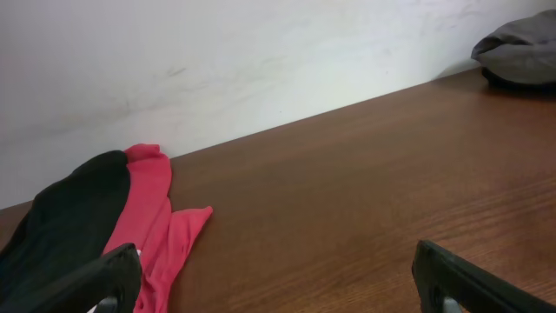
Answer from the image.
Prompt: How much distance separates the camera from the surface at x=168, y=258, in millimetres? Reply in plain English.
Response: From the lens, the surface at x=168, y=258 is about 340 mm away.

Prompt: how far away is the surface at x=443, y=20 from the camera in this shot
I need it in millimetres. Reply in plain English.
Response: The depth of the surface at x=443, y=20 is 625 mm.

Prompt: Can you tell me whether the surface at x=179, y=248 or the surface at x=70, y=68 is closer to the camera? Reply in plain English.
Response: Comparing the surface at x=179, y=248 with the surface at x=70, y=68, the nearer to the camera is the surface at x=179, y=248.

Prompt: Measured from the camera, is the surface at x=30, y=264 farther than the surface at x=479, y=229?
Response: Yes.

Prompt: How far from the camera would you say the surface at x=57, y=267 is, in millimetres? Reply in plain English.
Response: The distance between the lens and the surface at x=57, y=267 is 330 mm.

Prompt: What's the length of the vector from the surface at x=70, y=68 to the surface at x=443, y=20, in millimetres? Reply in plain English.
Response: Taking depth into account, the surface at x=70, y=68 and the surface at x=443, y=20 are 766 mm apart.

